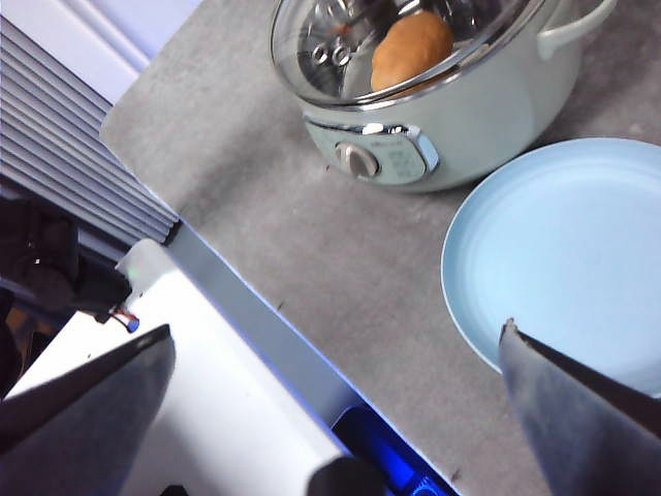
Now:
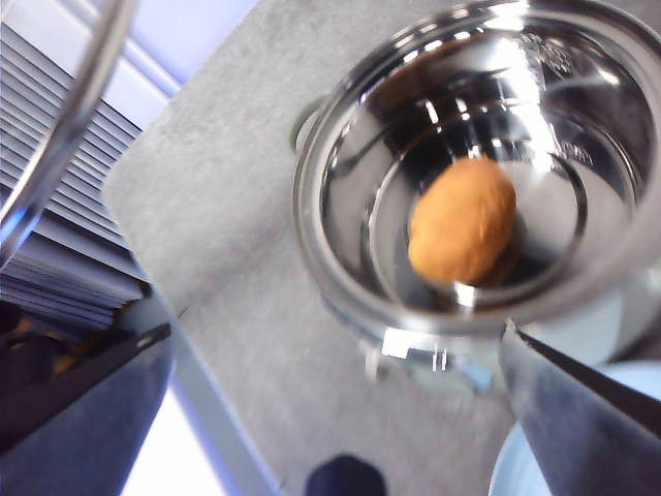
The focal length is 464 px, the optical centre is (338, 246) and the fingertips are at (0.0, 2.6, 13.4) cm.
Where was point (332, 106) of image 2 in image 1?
out of view
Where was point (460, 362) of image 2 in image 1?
[411, 135]
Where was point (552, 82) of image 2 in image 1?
out of view
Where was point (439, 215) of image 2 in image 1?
[393, 47]
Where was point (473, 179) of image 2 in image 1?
[417, 20]
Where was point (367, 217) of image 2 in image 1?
[341, 72]
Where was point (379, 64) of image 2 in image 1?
out of view
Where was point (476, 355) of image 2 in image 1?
[423, 126]
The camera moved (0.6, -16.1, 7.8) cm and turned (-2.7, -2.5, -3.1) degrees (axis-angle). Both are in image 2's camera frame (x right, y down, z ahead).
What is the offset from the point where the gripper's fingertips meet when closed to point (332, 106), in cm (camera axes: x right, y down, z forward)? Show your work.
Same point in image 1: out of view, so can't triangulate
Estimated depth ≈ 34.6 cm
Right of the camera = (x - centre x) · depth / focal length = (332 - 338) · 34.6 / 464 = -0.4 cm
Down from the camera = (y - centre y) · depth / focal length = (106 - 246) · 34.6 / 464 = -10.4 cm
From the fingertips = (right, down, depth) - fingertips = (-0.4, -10.4, 34.6) - (0.0, 2.6, 13.4) = (-0.4, -13.0, 21.2) cm
Between the fingers? no
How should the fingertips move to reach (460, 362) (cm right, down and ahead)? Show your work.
Same point in image 1: (411, 135)
Lens distortion: small
Without the rotation = (411, 135) rotated by (2.7, 2.5, 3.1) degrees = (440, 115)
Parallax in y = 115 - 362 = -247 px
Pixels from centre = 115 - 246 = -131 px
Depth = (focal length · move down - pixels from centre · move ahead) / parallax = (464 · (-16.1) - (-131) · 7.8) / (-247) = (-7470.4 - (-1021.8)) / (-247) = -6448.6 / (-247) = 26.1 cm
Right of the camera = (x - centre x) · depth / focal length = (460 - 338) · 26.1 / 464 = 6.9 cm
Down from the camera = (y - centre y) · depth / focal length = (362 - 246) · 26.1 / 464 = 6.5 cm
From the fingertips = (right, down, depth) - fingertips = (6.9, 6.5, 26.1) - (0.0, 2.6, 13.4) = (6.9, 3.9, 12.7) cm
Between the fingers? no
